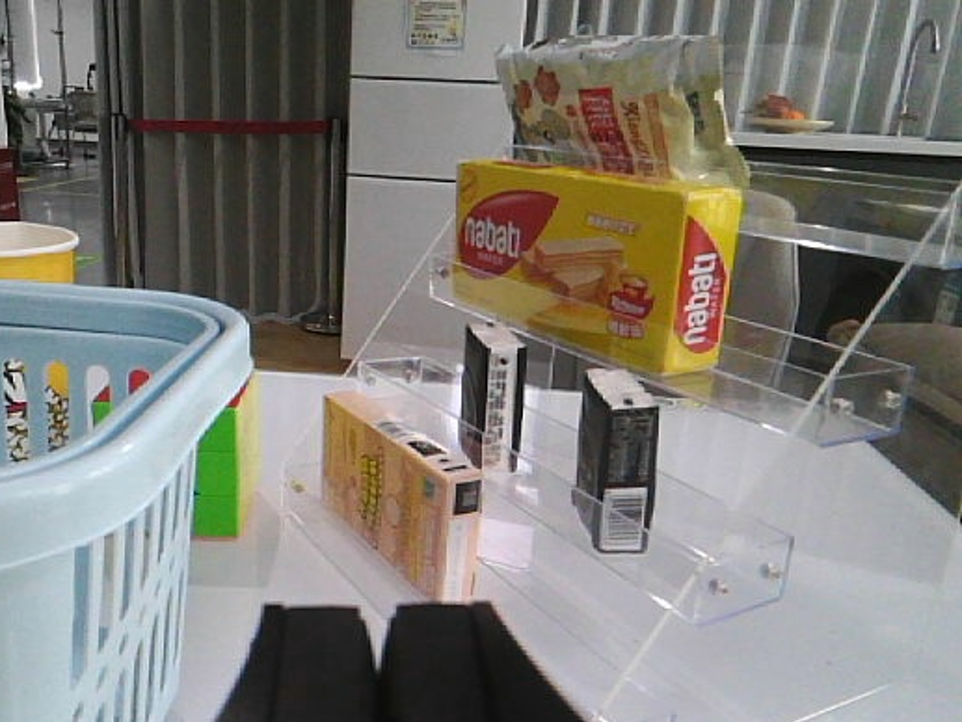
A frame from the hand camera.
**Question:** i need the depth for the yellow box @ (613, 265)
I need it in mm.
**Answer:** Roughly 471 mm from the viewpoint.

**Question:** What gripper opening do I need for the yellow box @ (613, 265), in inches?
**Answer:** Close to 3.6 in.

